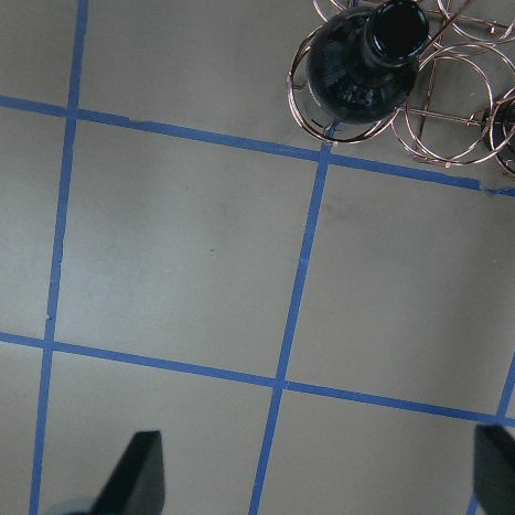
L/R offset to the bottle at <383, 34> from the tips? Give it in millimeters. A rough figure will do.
36 to the right
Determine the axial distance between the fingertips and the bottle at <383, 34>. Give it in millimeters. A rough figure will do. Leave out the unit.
84
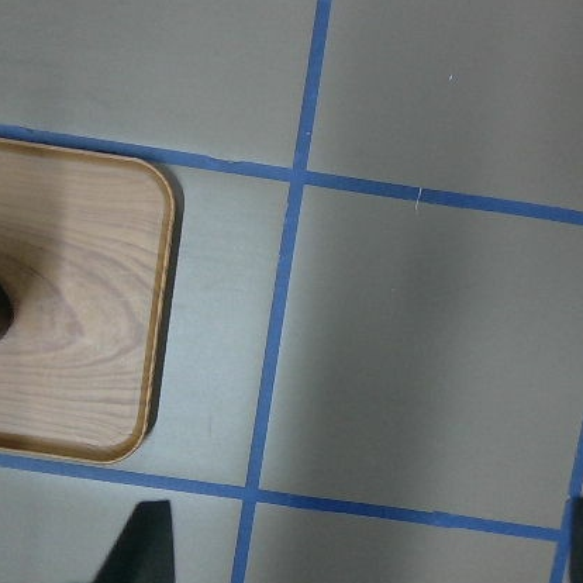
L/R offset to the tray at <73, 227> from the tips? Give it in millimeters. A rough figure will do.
186 to the left
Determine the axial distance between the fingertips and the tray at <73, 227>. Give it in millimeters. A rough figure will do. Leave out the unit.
313
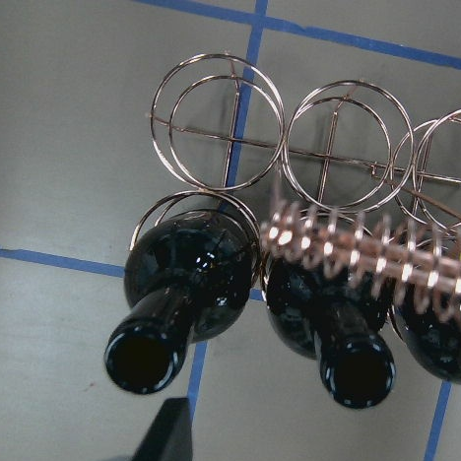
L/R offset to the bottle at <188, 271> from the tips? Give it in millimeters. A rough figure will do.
64 to the left
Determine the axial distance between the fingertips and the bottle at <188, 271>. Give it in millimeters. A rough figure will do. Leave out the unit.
68
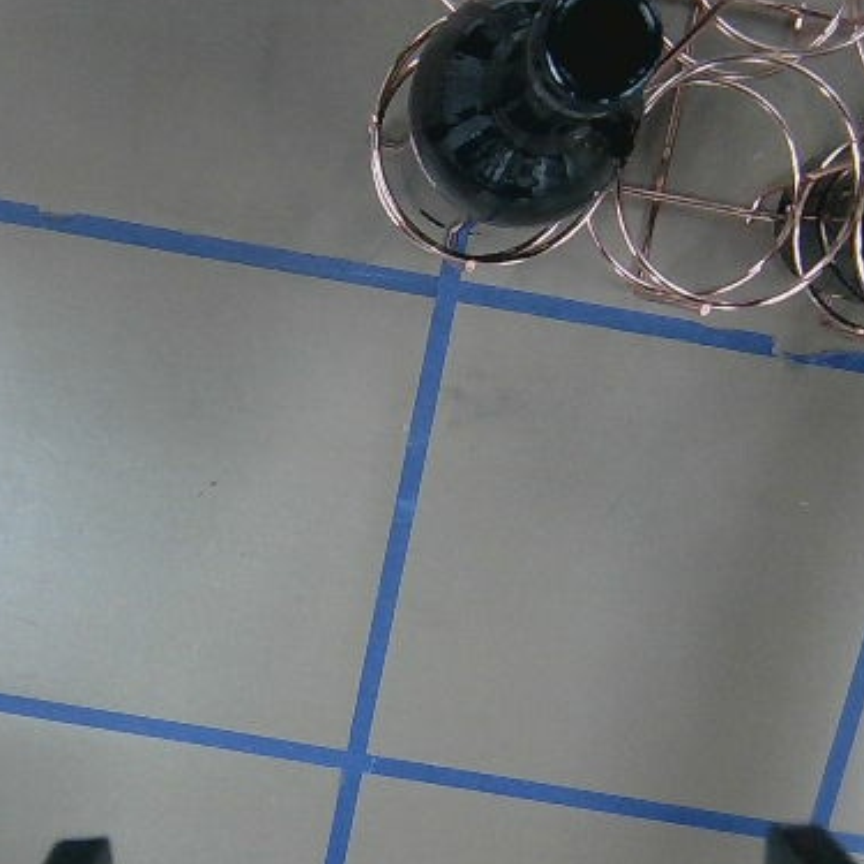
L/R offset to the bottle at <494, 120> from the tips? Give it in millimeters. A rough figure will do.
27 to the right
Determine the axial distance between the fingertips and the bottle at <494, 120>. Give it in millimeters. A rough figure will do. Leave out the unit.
155
